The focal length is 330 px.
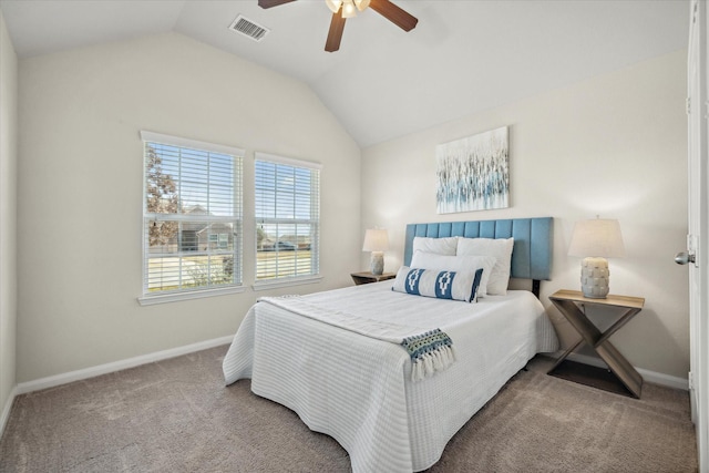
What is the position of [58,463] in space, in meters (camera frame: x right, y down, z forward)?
(-1.48, 1.13, 1.67)

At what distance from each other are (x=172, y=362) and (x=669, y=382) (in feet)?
12.9

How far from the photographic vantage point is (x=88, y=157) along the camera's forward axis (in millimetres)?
2682

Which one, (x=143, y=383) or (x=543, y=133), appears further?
(x=543, y=133)

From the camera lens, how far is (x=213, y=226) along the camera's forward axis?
340 cm

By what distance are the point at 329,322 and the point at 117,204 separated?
2.18m

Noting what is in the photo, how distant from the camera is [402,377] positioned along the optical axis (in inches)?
58.9

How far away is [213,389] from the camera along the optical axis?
2.45 metres

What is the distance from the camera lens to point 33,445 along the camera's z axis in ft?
5.91

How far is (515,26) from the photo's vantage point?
8.80 ft

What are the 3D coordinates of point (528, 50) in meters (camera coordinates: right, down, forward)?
(1.46, -1.56, 2.81)

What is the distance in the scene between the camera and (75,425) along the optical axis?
6.54 feet

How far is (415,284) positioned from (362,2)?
83.8 inches

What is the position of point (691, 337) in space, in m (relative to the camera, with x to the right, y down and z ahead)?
(2.06, 0.62, 2.04)

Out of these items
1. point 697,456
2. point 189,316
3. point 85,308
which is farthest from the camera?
point 189,316

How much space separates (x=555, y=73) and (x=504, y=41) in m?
0.53

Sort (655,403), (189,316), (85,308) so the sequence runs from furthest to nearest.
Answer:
(189,316), (85,308), (655,403)

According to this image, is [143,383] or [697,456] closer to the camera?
[697,456]

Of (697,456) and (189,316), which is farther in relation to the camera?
(189,316)

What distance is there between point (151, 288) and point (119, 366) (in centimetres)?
67

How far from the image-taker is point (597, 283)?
98.7 inches

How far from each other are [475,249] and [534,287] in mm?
622

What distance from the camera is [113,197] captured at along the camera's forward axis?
2801mm
